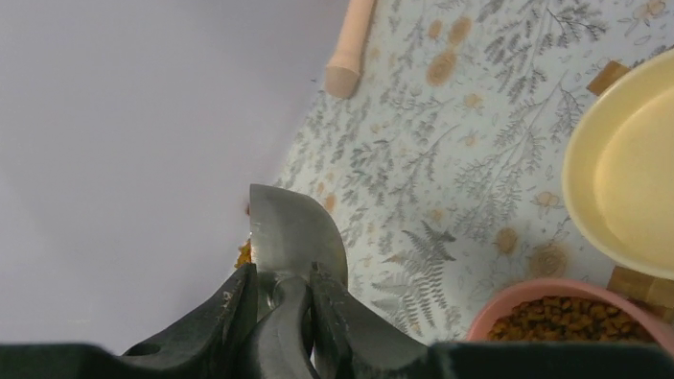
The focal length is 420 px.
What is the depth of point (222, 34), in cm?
60.3
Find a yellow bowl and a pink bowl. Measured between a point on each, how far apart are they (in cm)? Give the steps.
Yellow bowl: at (624, 174), depth: about 25.7 cm
Pink bowl: at (525, 292), depth: about 27.5 cm
Difference in the image plane: about 9.3 cm
Depth difference = 27.5 - 25.7 = 1.8 cm
Straight-line distance = sqrt(difference in the image plane^2 + depth difference^2) = sqrt(9.3^2 + 1.8^2) = 9.5 cm
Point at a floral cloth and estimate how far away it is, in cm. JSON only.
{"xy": [427, 157], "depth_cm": 44.1}
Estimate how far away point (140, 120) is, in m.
0.637
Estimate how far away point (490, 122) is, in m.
0.380
